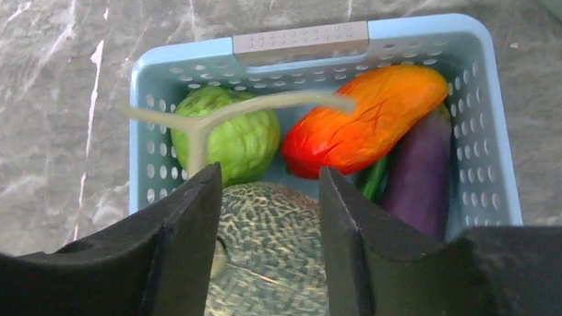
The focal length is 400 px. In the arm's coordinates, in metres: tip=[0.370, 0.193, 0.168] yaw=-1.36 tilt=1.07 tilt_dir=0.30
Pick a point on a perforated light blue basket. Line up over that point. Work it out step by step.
Perforated light blue basket: pixel (307, 58)
Going straight down, the gripper lands at: (314, 187)
Gap right in the picture ~ 0.004 m
Gap up in the picture ~ 0.077 m
Picture right, in the arm's axes = (cos(yaw), sin(yaw)) = (cos(-1.36), sin(-1.36)) = (0.209, -0.978)
Picture up, in the arm's axes = (-sin(yaw), cos(yaw)) = (0.978, 0.209)
Move = gap right * picture right + gap up * picture up = 0.004 * (0.209, -0.978) + 0.077 * (0.978, 0.209) = (0.076, 0.012) m
New position = tip + move = (0.370, 0.193) + (0.076, 0.012) = (0.446, 0.205) m
Distance to move = sqrt(0.076**2 + 0.012**2) = 0.077 m
Already lined up (within 0.02 m)? 0.077 >= 0.02, so no
